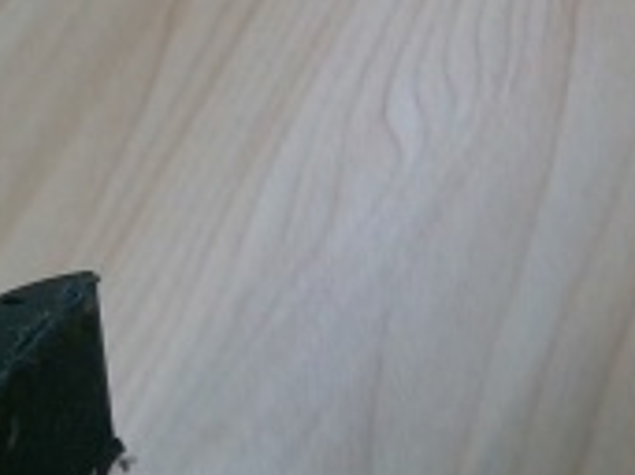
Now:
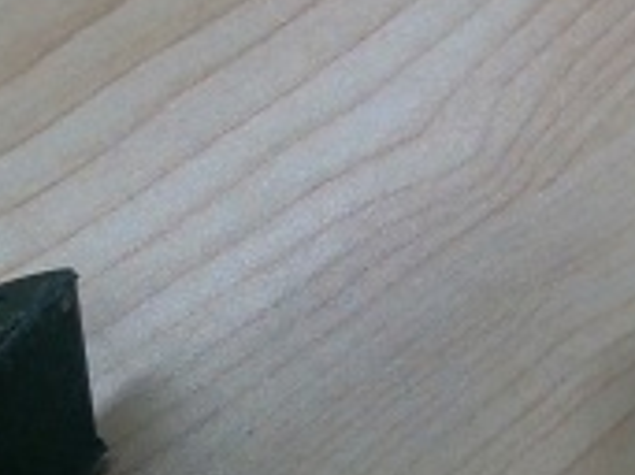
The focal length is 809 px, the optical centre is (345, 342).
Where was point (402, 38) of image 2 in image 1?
out of view
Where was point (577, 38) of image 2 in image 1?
out of view
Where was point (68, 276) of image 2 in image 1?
on the gripper
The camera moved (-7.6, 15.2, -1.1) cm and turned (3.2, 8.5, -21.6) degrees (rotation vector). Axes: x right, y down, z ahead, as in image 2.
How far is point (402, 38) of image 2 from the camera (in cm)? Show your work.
In image 1: out of view, so can't triangulate
Depth ≈ 14.4 cm
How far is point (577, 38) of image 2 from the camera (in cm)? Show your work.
In image 1: out of view, so can't triangulate
Depth ≈ 14.5 cm
